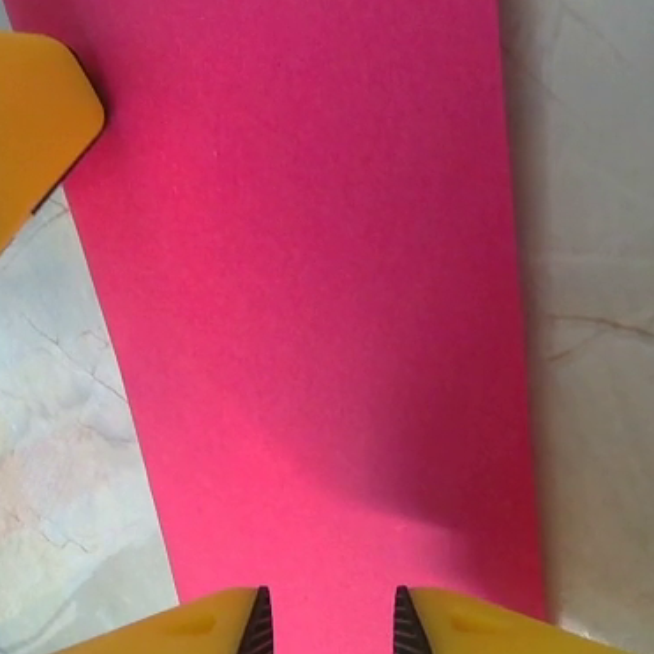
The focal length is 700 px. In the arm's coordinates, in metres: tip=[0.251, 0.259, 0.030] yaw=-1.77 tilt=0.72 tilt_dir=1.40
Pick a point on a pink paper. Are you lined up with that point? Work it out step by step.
Pink paper: at (291, 203)
Going straight down, the gripper lands at: (419, 542)
Gap right in the picture ≈ -0.023 m
Gap up in the picture ≈ 0.048 m
Picture right, in the arm's axes = (cos(yaw), sin(yaw)) = (cos(-1.77), sin(-1.77)) = (-0.198, -0.980)
Picture up, in the arm's axes = (-sin(yaw), cos(yaw)) = (0.980, -0.198)
Move = gap right · picture right + gap up · picture up = -0.023 · (-0.198, -0.980) + 0.048 · (0.980, -0.198) = (0.052, 0.013) m
New position = tip + move = (0.251, 0.259) + (0.052, 0.013) = (0.303, 0.272) m
Distance to move = √(0.052² + 0.013²) = 0.054 m
Lined up (within 0.02 m)? 0.054 ≥ 0.02, so no
